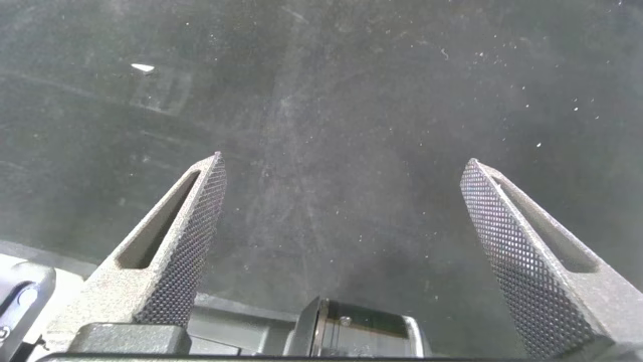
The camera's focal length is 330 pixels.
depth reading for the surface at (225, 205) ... 29.4 centimeters
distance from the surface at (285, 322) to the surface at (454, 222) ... 17.4 centimeters
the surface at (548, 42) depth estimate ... 30.4 centimeters
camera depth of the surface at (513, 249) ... 10.0 centimeters
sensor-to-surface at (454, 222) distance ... 28.6 centimeters
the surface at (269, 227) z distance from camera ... 29.0 centimeters
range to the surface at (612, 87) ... 29.7 centimeters
